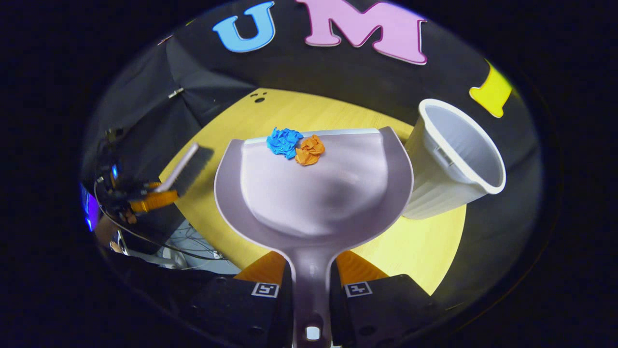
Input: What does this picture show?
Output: It shows a wide-angle view of a gripper holding a dustpan with two crumpled pieces of paper over a table, with a bin to the right and a small brush to the left.
Input: Need to know how much deeper the spot at column 338, row 218 is than the spot at column 354, row 278. (Unit: cm) Round it.
Output: around 7 cm
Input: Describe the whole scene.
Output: A gripper holds a pale dustpan with a blue and an orange piece of crumpled paper in it, above a yellowish wooden table. A whitish bin stands on the right side of the table, and on the left another gripper with orange parts holds a small brush. Dark material surrounds the table, with large blue, pink and yellow letters on it.
Input: Give me the range from the camera to the orange paper ball at pixel column 310, row 150. (Unit: cm) Round it.
Output: around 17 cm
Input: Nearer to camera: the blue paper ball at pixel column 283, row 142, or the spot at column 378, row 187?
Output: the spot at column 378, row 187
Input: Which sits in front relative to the camera, the dustpan at pixel column 314, row 188 or the spot at column 324, row 289?
Output: the spot at column 324, row 289
